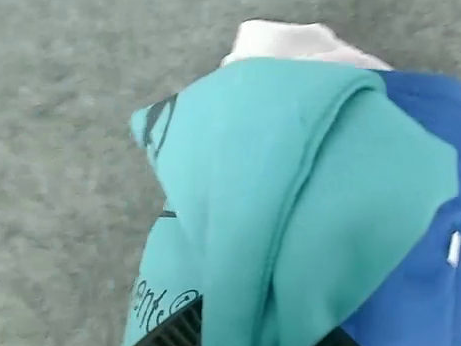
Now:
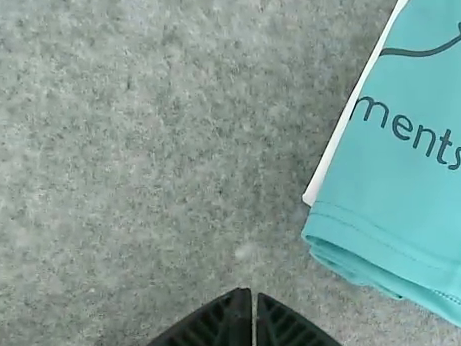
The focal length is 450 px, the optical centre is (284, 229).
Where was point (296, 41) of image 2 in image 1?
[129, 191]
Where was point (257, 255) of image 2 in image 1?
out of view
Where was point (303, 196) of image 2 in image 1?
hidden
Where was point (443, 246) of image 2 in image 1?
out of view
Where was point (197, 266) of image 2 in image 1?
out of view
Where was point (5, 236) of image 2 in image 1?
out of view
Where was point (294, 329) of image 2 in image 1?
on the gripper
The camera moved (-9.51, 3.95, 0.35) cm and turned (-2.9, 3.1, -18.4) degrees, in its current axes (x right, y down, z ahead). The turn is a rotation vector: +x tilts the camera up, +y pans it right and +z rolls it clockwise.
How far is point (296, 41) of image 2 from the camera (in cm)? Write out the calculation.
Same point in image 1: (129, 191)
Lens distortion: small
With the camera's turn undone = (129, 191) rotated by (2.9, -3.1, 18.4) degrees = (125, 115)
Shift in x = 125 - 296 = -171 px
Pixels from centre = 125 - 284 = -159 px
Depth = (focal length * move right - pixels from centre * move ahead) / shift = (450 * (-9.51) - (-159) * 0.35) / (-171) = (-4279.5 - (-55.65)) / (-171) = -4223.85 / (-171) = 24.7 cm
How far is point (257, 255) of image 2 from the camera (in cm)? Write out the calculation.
Same point in image 1: out of view, so can't triangulate
Depth: about 26.3 cm
